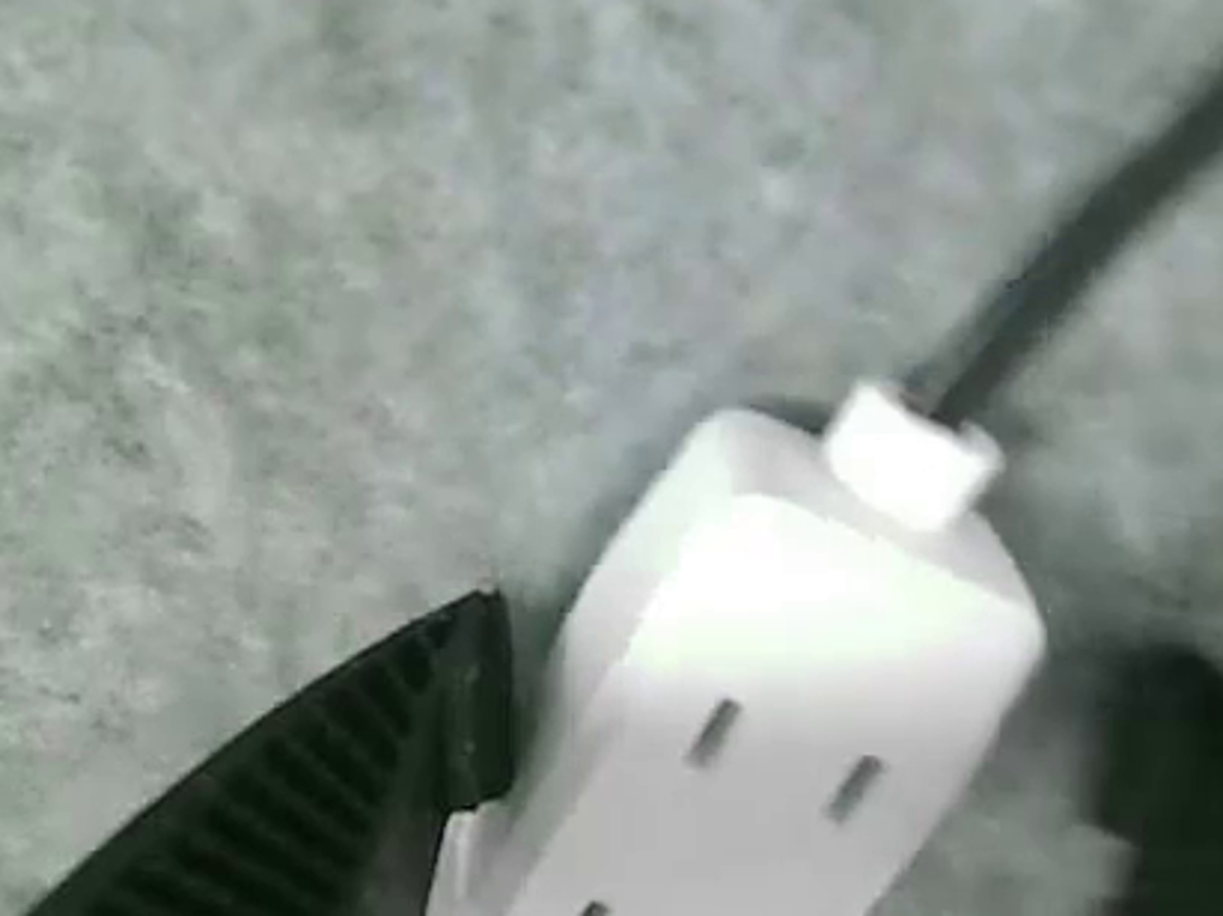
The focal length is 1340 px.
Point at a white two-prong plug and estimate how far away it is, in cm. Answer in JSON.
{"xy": [798, 646], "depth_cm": 9.3}
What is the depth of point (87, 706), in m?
0.136
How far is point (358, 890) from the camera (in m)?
0.092
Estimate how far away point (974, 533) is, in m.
0.103
